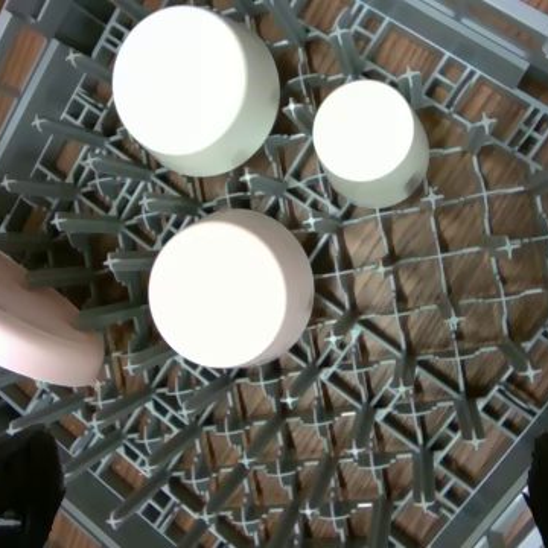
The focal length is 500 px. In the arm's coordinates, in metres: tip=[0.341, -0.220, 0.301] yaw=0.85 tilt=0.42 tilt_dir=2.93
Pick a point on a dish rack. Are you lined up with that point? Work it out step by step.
Dish rack: pixel (533, 296)
Spot straight below the gripper: (377, 293)
Gap right in the picture ≈ 0.114 m
Gap up in the picture ≈ 0.002 m
Picture right, in the arm's axes = (cos(yaw), sin(yaw)) = (cos(0.85), sin(0.85)) = (0.660, 0.751)
Picture up, in the arm's axes = (-sin(yaw), cos(yaw)) = (-0.751, 0.660)
Move = gap right × picture right + gap up × picture up = 0.114 × (0.660, 0.751) + 0.002 × (-0.751, 0.660) = (0.074, 0.087) m
New position = tip + move = (0.341, -0.220) + (0.074, 0.087) = (0.415, -0.133) m
Distance to move = √(0.074² + 0.087²) = 0.114 m
Lined up (within 0.02 m)? 0.114 ≥ 0.02, so no
